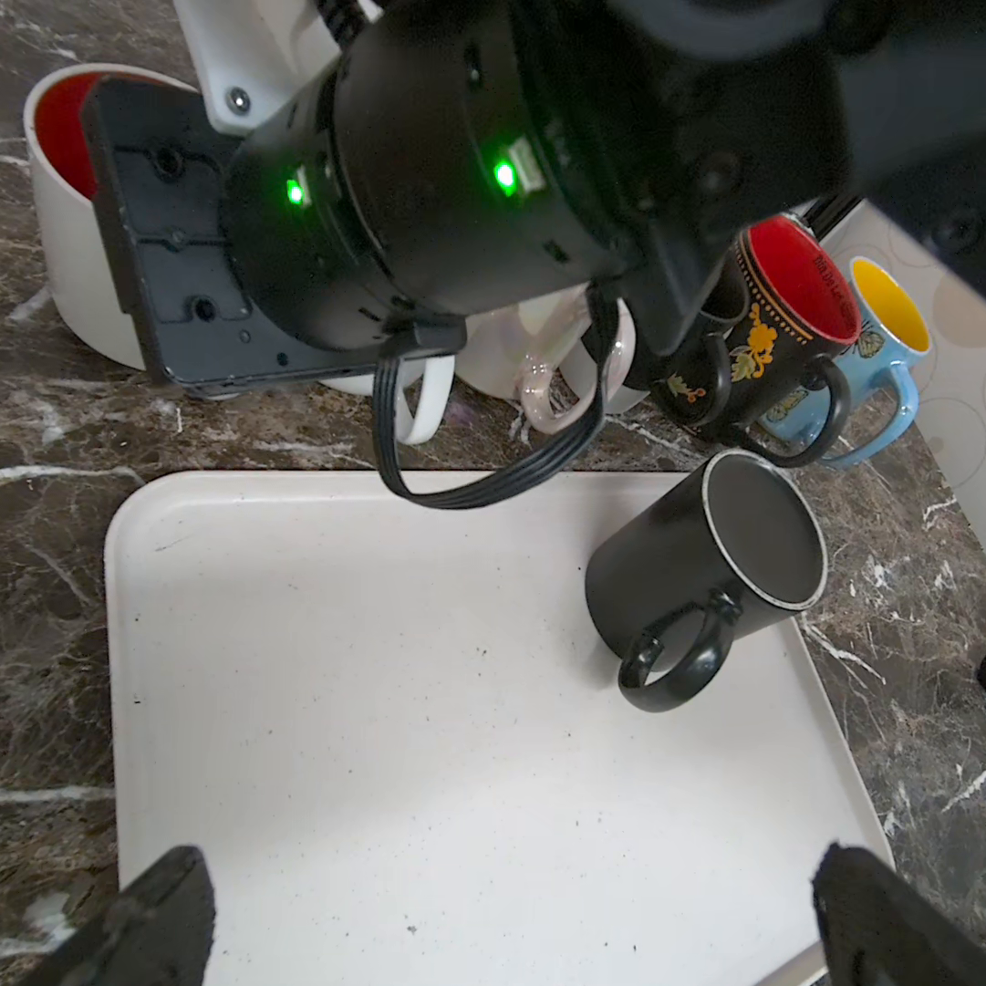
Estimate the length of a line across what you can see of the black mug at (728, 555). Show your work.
Actual span ≈ 12.2 cm
Endpoints: (609, 647), (802, 499)
Span in the image = √((802 - 609)² + (647 - 499)²) = 243 px
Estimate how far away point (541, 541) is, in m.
0.347
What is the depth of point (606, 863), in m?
0.286
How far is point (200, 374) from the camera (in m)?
0.153
